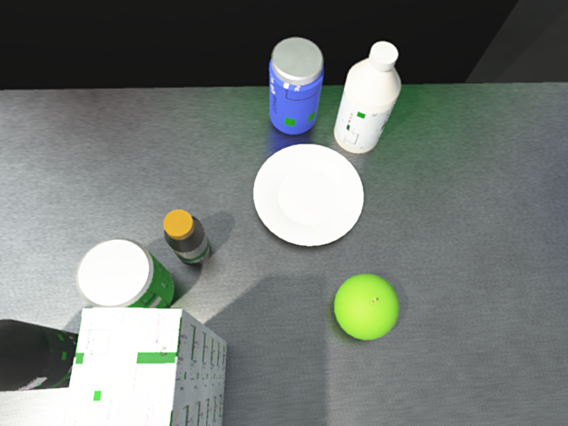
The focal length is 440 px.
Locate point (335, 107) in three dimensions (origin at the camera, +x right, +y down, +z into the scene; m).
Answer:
(0.078, -0.159, 0.658)

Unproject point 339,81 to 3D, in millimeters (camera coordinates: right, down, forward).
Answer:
(143, -337, 1116)

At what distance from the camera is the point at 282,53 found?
53.1cm

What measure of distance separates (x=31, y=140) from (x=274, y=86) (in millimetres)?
341

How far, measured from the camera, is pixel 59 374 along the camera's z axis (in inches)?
17.82

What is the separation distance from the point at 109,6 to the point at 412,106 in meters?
0.613

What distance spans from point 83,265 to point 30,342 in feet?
0.278

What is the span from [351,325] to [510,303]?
0.766 ft

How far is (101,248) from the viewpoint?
18.19 inches

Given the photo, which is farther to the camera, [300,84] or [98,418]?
[300,84]

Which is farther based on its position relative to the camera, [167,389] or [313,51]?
[313,51]

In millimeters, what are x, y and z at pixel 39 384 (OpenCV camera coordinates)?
(-227, 159, 431)

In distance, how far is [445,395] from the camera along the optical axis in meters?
0.520

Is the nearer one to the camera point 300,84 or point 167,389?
point 167,389

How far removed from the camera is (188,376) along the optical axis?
299 millimetres

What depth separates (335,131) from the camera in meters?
0.629

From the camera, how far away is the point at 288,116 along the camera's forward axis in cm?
59.1

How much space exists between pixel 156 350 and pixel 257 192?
0.347 meters

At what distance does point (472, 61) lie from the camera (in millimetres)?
1062

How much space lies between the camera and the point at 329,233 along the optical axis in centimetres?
57.4

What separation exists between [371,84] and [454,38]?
615 mm
